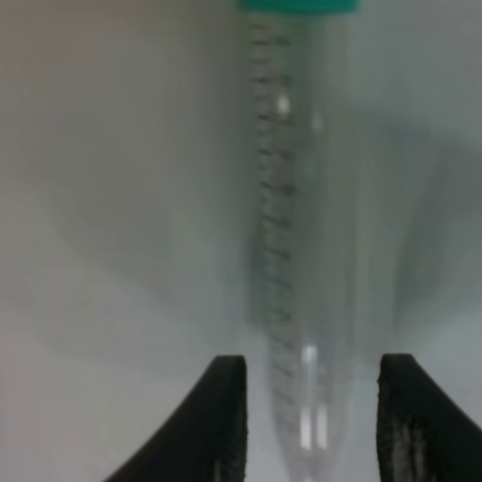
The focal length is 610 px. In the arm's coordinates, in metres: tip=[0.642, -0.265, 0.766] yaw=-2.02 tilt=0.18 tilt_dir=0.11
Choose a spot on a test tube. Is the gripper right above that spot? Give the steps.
Test tube: at (306, 202)
Going straight down, the gripper lands at: (308, 356)
Error right in the image ≈ 0.000 m
Error up in the image ≈ 0.035 m
Image right, in the arm's axes = (cos(yaw), sin(yaw)) = (cos(-2.02), sin(-2.02)) = (-0.434, -0.901)
Image up, in the arm's axes = (-sin(yaw), cos(yaw)) = (0.901, -0.434)
Move = error right · image right + error up · image up = 0.000 · (-0.434, -0.901) + 0.035 · (0.901, -0.434) = (0.032, -0.015) m
Target = tip + move = (0.642, -0.265) + (0.032, -0.015) = (0.674, -0.280) m
Distance to move = √(0.032² + (-0.015)²) = 0.035 m
Lined up (within 0.02 m)? 0.035 ≥ 0.02, so no
